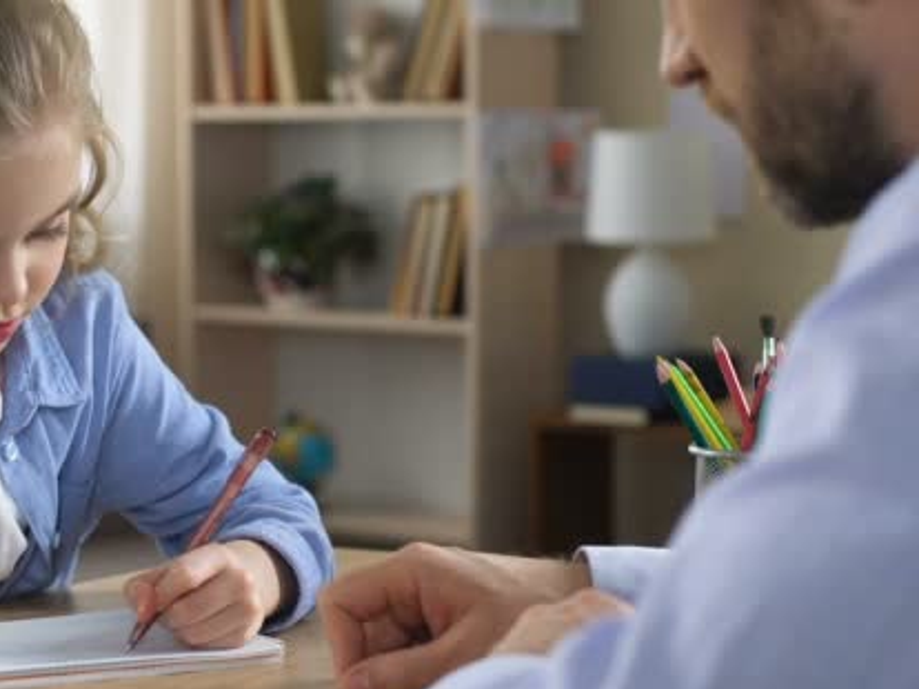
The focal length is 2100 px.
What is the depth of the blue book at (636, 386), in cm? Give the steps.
Edge pixels: (566, 389), (724, 385)
Actual size ≈ 32.6 cm
Apparent size = √((724 − 566)² + (389 − 385)²) = 158 px
Depth = focal length × actual size ÷ apparent size = 2100 × 32.6 ÷ 158 = 433.3 cm
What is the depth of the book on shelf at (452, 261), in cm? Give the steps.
Edge pixels: (457, 191), (447, 316)
Actual size ≈ 27.5 cm
Apparent size = √((457 − 447)² + (316 − 191)²) = 125 px
Depth = focal length × actual size ÷ apparent size = 2100 × 27.5 ÷ 125 = 462.0 cm
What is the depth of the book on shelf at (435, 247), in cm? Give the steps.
Edge pixels: (450, 194), (421, 316)
Actual size ≈ 27.4 cm
Apparent size = √((450 − 421)² + (316 − 194)²) = 125 px
Depth = focal length × actual size ÷ apparent size = 2100 × 27.4 ÷ 125 = 460.3 cm
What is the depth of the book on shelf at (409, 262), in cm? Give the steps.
Edge pixels: (423, 194), (402, 316)
Actual size ≈ 27.2 cm
Apparent size = √((423 − 402)² + (316 − 194)²) = 124 px
Depth = focal length × actual size ÷ apparent size = 2100 × 27.2 ÷ 124 = 460.6 cm
